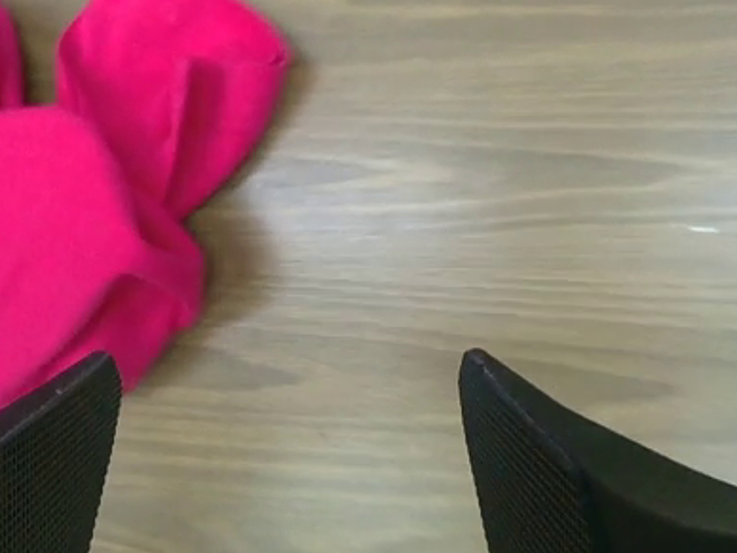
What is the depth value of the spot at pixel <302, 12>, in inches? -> I'd estimate 11.1in.
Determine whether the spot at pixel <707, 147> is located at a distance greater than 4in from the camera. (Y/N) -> Y.
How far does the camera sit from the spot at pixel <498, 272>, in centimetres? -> I'd estimate 26.8cm.
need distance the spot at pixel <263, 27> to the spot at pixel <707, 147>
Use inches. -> Approximately 6.3in.
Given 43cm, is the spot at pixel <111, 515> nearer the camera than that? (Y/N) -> Y.
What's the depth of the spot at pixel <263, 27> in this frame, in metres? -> Estimated at 0.276m.
